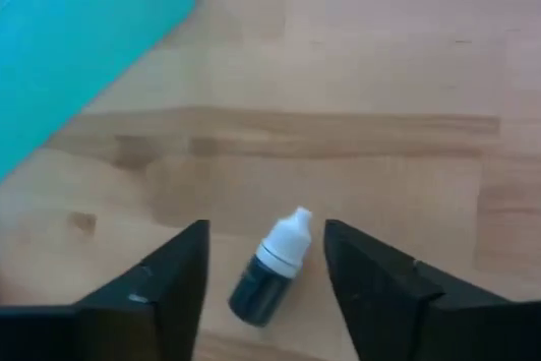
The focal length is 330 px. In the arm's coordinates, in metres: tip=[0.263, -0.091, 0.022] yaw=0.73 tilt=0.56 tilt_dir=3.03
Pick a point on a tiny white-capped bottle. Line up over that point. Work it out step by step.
Tiny white-capped bottle: at (275, 265)
Going straight down, the gripper lands at: (287, 233)
Gap right in the picture: about -0.005 m
Gap up in the picture: about -0.012 m
Picture right, in the arm's axes = (cos(yaw), sin(yaw)) = (cos(0.73), sin(0.73)) = (0.745, 0.667)
Picture up, in the arm's axes = (-sin(yaw), cos(yaw)) = (-0.667, 0.745)
Move = gap right * picture right + gap up * picture up = -0.005 * (0.745, 0.667) + (-0.012) * (-0.667, 0.745) = (0.004, -0.012) m
New position = tip + move = (0.263, -0.091) + (0.004, -0.012) = (0.267, -0.103) m
Distance to move = sqrt(0.004^2 + (-0.012)^2) = 0.013 m
Lined up before moving (within 0.02 m)? 0.013 < 0.02, so yes
